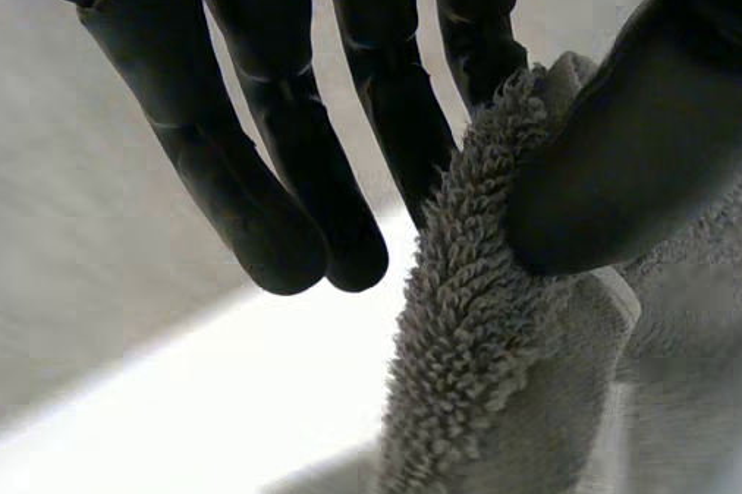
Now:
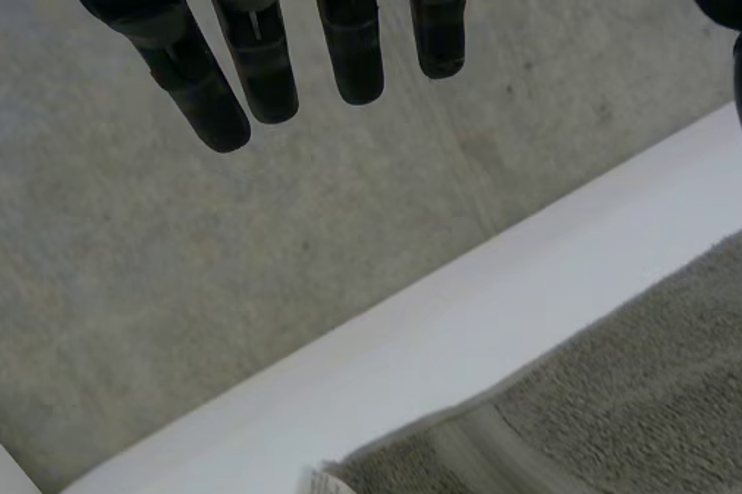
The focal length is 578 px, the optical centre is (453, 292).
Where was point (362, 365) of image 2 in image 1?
[53, 460]
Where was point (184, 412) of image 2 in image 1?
out of view
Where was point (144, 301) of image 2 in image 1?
out of view
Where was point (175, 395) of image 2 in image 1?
out of view
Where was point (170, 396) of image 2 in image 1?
out of view
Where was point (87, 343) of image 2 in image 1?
out of view
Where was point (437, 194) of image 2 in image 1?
[172, 258]
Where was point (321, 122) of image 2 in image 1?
[27, 187]
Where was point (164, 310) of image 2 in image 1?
out of view
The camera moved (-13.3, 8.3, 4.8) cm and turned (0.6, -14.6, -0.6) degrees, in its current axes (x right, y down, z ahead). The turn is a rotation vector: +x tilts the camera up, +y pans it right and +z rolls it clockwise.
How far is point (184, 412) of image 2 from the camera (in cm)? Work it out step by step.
In image 1: out of view, so can't triangulate
Depth ≈ 62.9 cm
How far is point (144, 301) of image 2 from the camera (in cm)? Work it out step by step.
In image 1: out of view, so can't triangulate
Depth ≈ 60.2 cm
